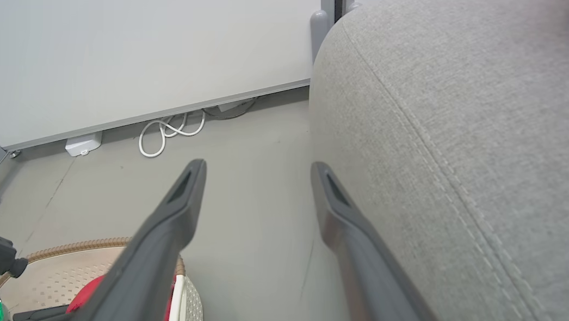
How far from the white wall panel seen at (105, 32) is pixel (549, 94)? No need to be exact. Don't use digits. Six hundred eighty-seven millimetres
